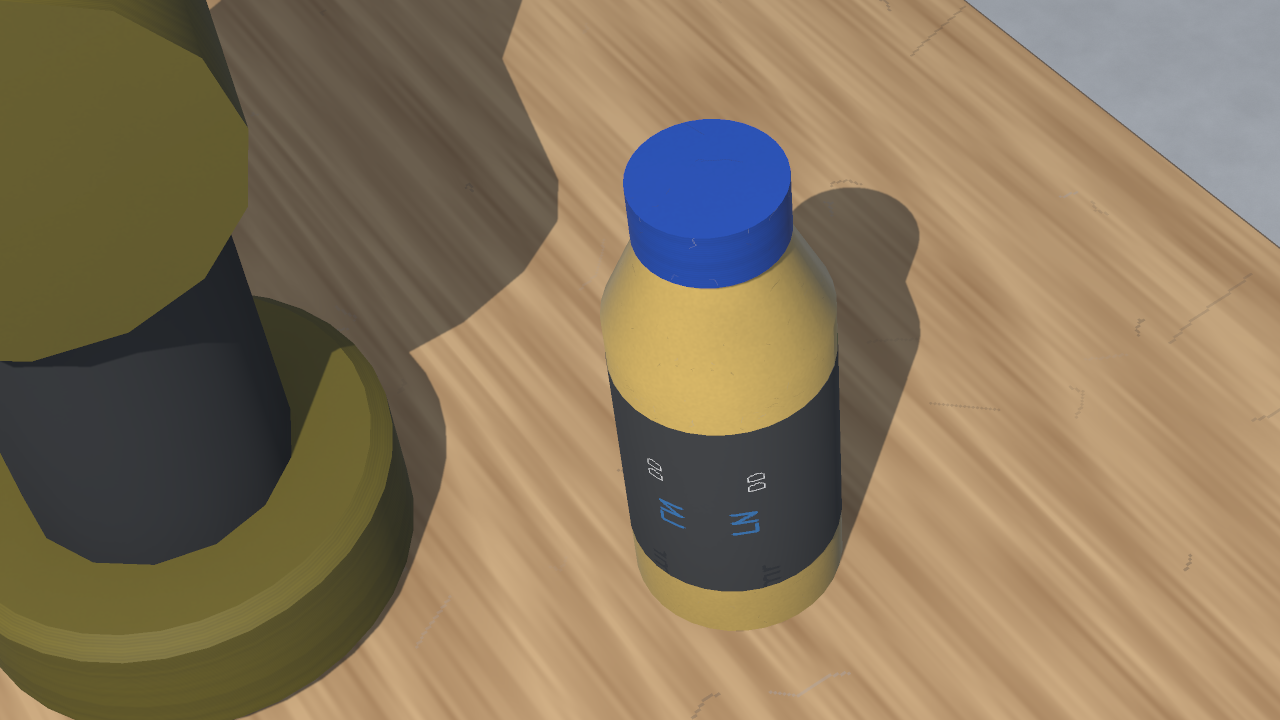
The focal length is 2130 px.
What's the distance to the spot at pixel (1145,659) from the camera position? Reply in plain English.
The distance from the camera to the spot at pixel (1145,659) is 0.438 m.
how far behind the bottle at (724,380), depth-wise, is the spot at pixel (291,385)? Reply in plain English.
Subtracting the depth of the bottle at (724,380) from that of the spot at pixel (291,385) gives 0.070 m.
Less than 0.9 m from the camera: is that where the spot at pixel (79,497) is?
Yes
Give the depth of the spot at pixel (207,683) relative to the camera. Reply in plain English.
The distance between the lens and the spot at pixel (207,683) is 0.431 m.
